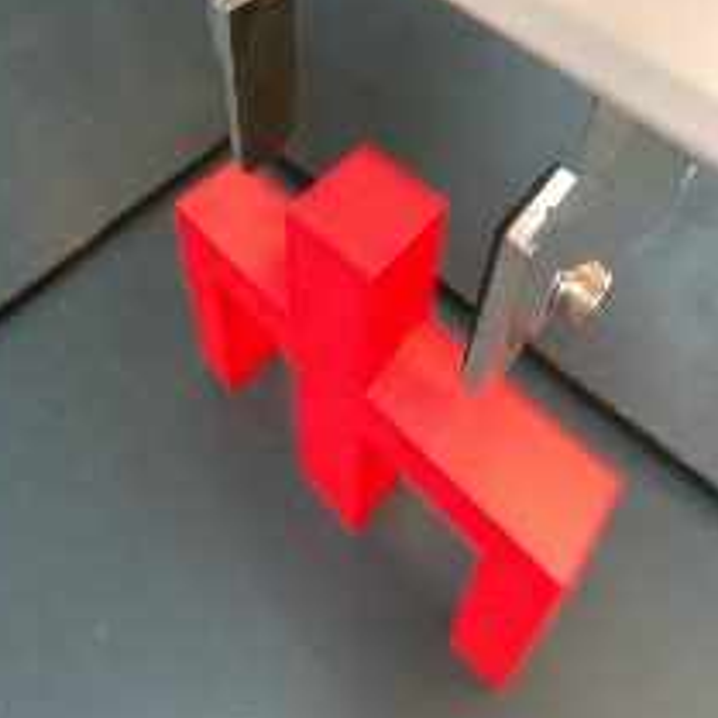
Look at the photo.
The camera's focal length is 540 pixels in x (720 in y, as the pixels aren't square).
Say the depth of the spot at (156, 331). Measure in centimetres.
Looks like 25.0 centimetres.
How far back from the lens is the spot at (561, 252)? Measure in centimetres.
That's 10.5 centimetres.
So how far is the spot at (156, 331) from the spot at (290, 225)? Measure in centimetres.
Looks like 13.2 centimetres.
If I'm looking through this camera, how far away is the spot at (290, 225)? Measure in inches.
I'd estimate 5.7 inches.
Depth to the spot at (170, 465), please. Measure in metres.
I'd say 0.216 metres.
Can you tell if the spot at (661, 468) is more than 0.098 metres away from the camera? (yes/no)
yes
